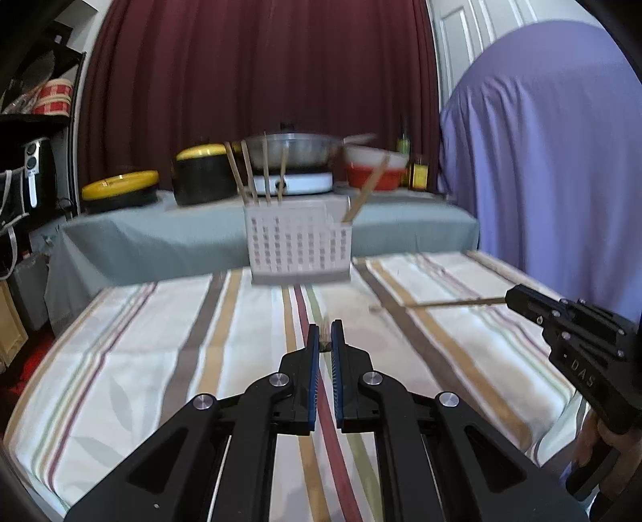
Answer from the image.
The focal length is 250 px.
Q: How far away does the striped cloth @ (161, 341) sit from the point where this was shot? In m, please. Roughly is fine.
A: approx. 0.28 m
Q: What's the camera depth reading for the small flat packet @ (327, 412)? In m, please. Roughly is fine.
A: small flat packet not found
